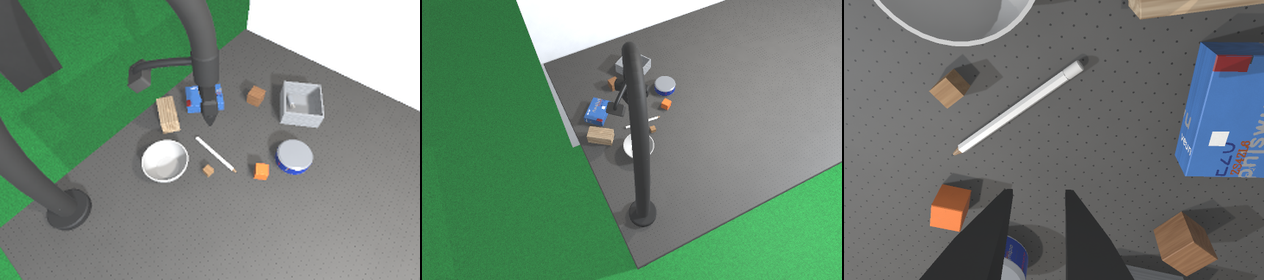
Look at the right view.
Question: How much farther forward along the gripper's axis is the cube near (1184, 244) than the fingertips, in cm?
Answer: about 7.4 cm

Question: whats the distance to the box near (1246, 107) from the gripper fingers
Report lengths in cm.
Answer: about 16.2 cm

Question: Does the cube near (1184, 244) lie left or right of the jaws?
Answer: right

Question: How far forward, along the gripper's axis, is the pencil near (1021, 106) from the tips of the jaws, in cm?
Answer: about 10.1 cm

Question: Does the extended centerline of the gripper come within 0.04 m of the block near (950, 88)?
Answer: nope

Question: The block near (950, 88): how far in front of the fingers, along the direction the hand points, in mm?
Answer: about 91 mm

